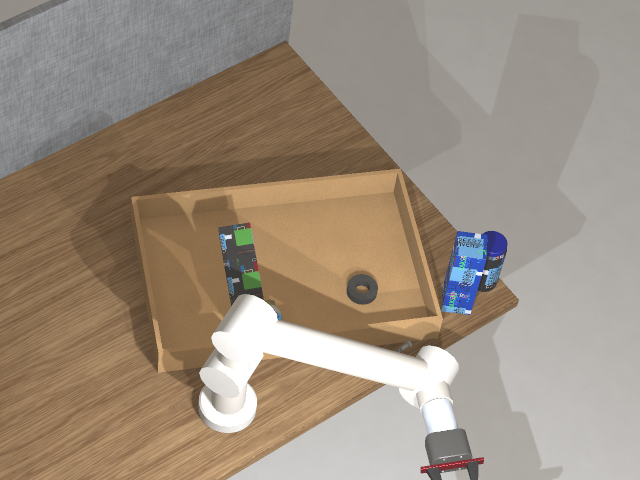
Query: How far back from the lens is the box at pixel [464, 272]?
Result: 3.77 metres
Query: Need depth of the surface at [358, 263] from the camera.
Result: 3.94 metres
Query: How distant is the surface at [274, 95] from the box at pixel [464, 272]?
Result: 0.72 metres
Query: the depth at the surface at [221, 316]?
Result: 3.83 metres
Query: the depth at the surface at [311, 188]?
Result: 3.99 metres
